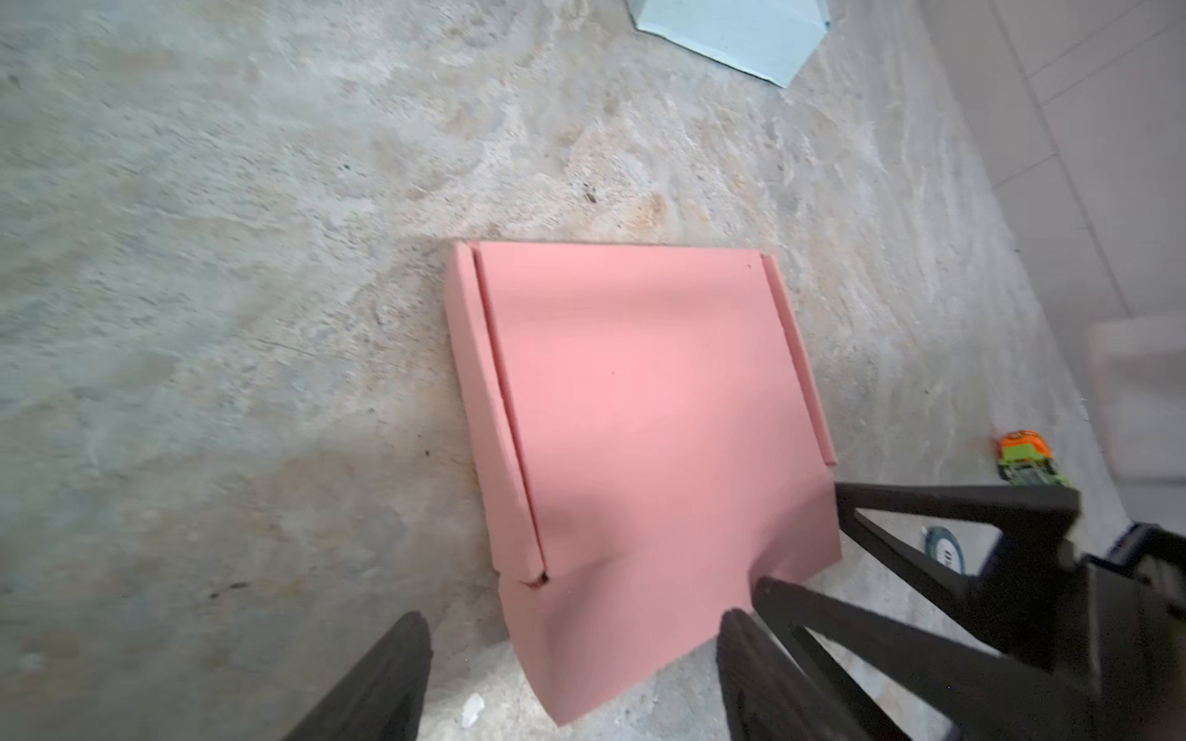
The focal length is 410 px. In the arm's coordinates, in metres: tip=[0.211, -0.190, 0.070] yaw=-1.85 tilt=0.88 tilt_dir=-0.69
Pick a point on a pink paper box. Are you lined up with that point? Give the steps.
Pink paper box: at (648, 428)
Spot straight below the gripper: (508, 608)
Offset right in the picture ≈ 0.044 m
Offset up in the picture ≈ 0.055 m
Picture right, in the arm's axes = (cos(yaw), sin(yaw)) = (cos(-1.85), sin(-1.85)) = (-0.276, -0.961)
Picture up, in the arm's axes = (-sin(yaw), cos(yaw)) = (0.961, -0.276)
Move = offset right × picture right + offset up × picture up = 0.044 × (-0.276, -0.961) + 0.055 × (0.961, -0.276) = (0.041, -0.057) m
New position = tip + move = (0.211, -0.190) + (0.041, -0.057) = (0.252, -0.247) m
Distance to move = √(0.041² + (-0.057)²) = 0.070 m
Lined up (within 0.02 m)? 0.070 ≥ 0.02, so no
